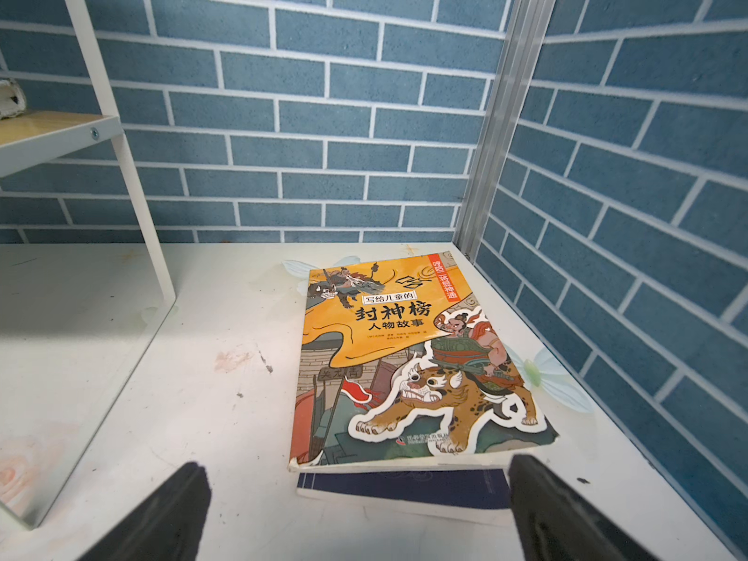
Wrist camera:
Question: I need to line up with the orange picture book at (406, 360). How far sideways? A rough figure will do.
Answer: Right 0.05 meters.

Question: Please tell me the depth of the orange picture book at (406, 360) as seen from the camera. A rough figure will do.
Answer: 0.27 meters.

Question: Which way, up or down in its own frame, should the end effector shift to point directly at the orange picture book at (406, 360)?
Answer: Down.

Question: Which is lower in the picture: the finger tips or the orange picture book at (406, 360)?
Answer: The finger tips.

